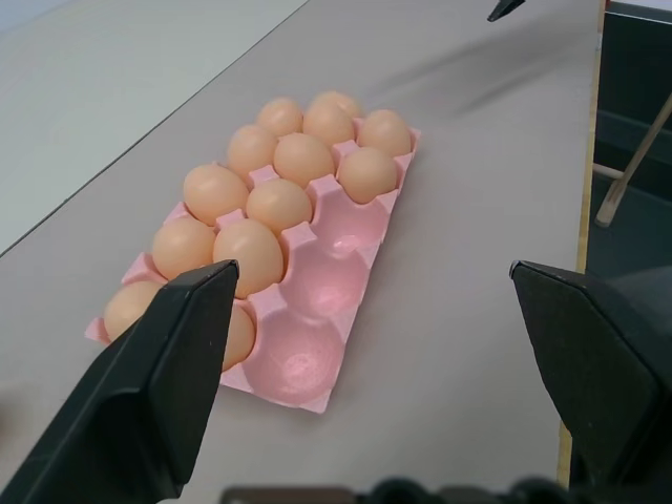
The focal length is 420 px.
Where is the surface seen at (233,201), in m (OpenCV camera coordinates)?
(-0.064, -0.033, 0.259)

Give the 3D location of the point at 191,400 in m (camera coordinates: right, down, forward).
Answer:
(-0.025, 0.025, 0.071)

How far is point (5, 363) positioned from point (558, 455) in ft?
0.973

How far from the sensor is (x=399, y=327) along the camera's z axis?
23.5 centimetres

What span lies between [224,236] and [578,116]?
32.0 cm

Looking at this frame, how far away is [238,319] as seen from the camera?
0.207 metres

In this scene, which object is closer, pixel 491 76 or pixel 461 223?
pixel 461 223

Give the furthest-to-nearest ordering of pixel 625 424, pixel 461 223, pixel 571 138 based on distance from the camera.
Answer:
pixel 571 138 → pixel 461 223 → pixel 625 424

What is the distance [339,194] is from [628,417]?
21.3 cm

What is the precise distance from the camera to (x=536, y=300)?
94 mm

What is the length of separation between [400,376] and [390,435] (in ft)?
0.101

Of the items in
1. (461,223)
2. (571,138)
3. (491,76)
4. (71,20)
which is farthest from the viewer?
(71,20)

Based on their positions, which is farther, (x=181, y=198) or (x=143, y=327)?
(x=181, y=198)

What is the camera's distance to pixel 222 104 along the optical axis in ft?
1.319

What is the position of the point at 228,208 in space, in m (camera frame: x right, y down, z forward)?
(-0.067, -0.029, 0.257)

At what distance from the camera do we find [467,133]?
1.133ft

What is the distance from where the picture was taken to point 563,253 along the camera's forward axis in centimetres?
26.1

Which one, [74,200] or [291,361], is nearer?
[291,361]

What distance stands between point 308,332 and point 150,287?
0.282 feet

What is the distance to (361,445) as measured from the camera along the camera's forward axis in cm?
19.4

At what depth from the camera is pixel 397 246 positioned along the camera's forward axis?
27.5cm

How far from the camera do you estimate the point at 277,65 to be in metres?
0.447

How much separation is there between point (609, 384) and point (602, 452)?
0.013m
